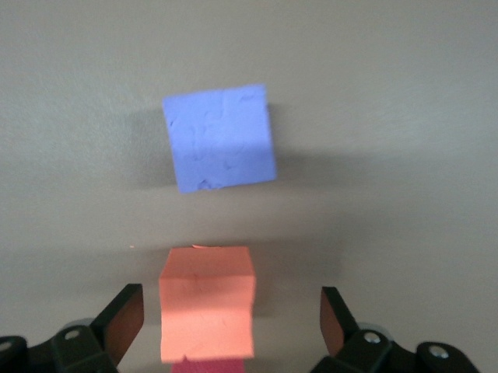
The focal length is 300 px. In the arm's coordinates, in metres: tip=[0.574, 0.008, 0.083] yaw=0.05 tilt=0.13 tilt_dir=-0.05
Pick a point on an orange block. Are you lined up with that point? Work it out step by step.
Orange block: at (206, 283)
Going straight down, the gripper lands at: (229, 278)
Gap right in the image ≈ -0.015 m
Gap up in the image ≈ -0.001 m
Image right, in the arm's axes = (cos(yaw), sin(yaw)) = (cos(0.05), sin(0.05)) = (0.999, 0.050)
Image up, in the arm's axes = (-sin(yaw), cos(yaw)) = (-0.050, 0.999)
Move = gap right × image right + gap up × image up = -0.015 × (0.999, 0.050) + (-0.001) × (-0.050, 0.999) = (-0.015, -0.002) m
Goal = tip + move = (0.574, 0.008) + (-0.015, -0.002) = (0.559, 0.006) m
Distance to move = √((-0.015)² + (-0.002)²) = 0.015 m
Lined up (within 0.02 m)? 0.015 < 0.02, so yes
